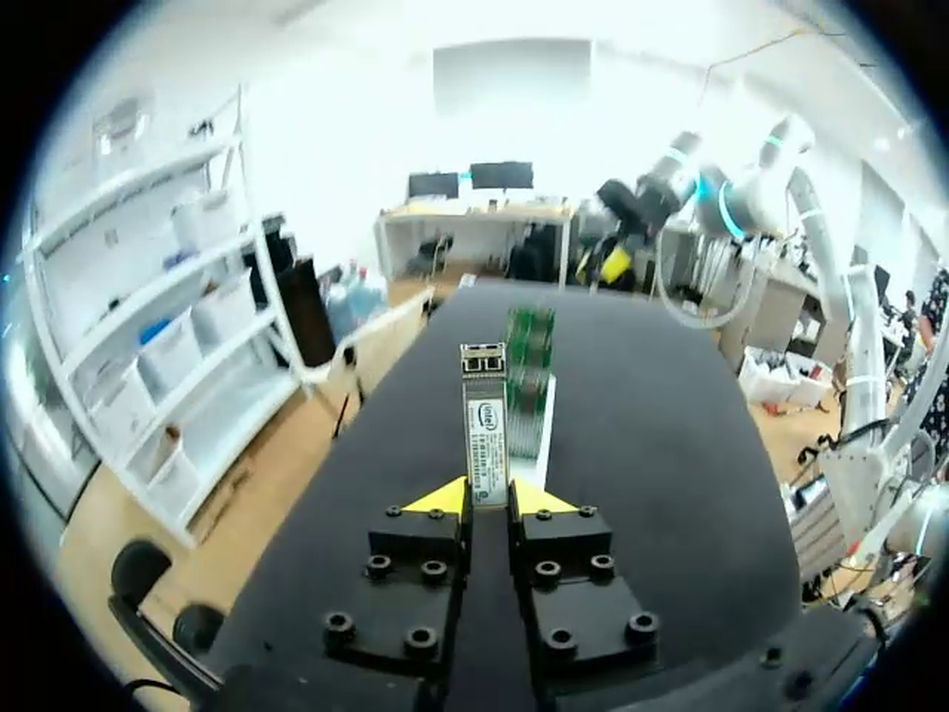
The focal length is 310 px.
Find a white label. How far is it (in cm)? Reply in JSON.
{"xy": [485, 414], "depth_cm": 11.0}
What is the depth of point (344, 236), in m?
2.269
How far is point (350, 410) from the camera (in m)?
1.465
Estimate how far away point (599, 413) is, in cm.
46.3
